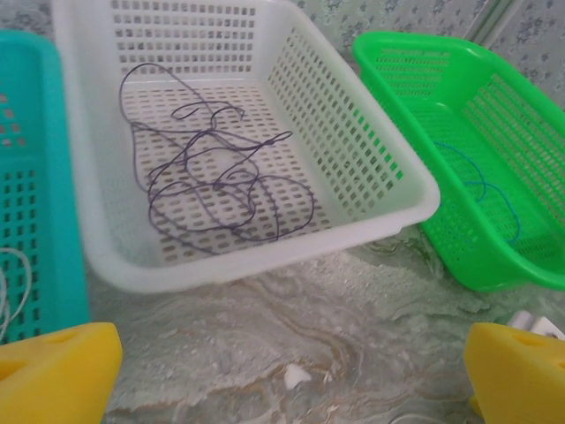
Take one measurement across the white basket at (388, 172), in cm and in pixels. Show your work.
Actual span ≈ 26.2 cm
Edge pixels: (72, 151), (382, 109)
Apparent span = √((382 − 72)² + (151 − 109)²) = 313 px
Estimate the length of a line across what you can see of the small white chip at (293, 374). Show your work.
Actual span ≈ 1.8 cm
Edge pixels: (284, 379), (304, 370)
Apparent span = √((304 − 284)² + (379 − 370)²) = 22 px
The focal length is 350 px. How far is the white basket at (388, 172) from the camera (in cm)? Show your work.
Distance = focal length × actual span ÷ apparent span = 350 × 26.2 ÷ 313 = 29.3 cm
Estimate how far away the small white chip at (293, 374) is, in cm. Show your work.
Distance = focal length × actual span ÷ apparent span = 350 × 1.8 ÷ 22 = 28.6 cm
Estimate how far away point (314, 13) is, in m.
0.521
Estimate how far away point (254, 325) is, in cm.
29.1
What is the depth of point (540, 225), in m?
0.453
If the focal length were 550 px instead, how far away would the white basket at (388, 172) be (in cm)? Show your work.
Distance = focal length × actual span ÷ apparent span = 550 × 26.2 ÷ 313 = 46.0 cm
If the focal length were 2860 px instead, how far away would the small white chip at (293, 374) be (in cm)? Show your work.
Distance = focal length × actual span ÷ apparent span = 2860 × 1.8 ÷ 22 = 234.0 cm
